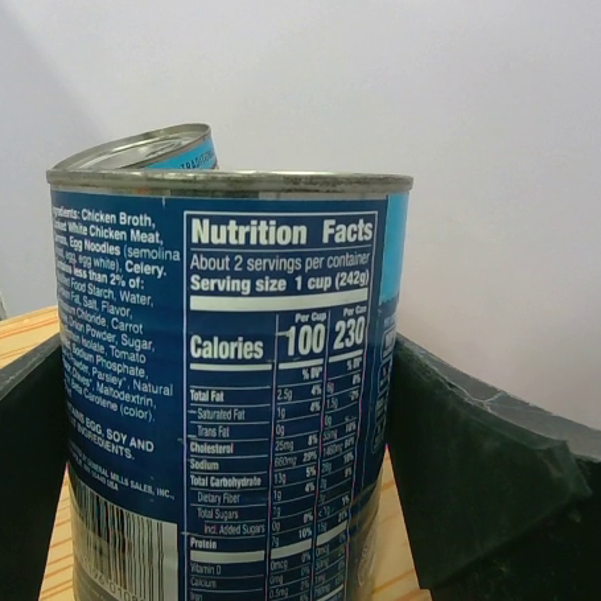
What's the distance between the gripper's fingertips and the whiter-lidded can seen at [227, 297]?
6.3 cm.

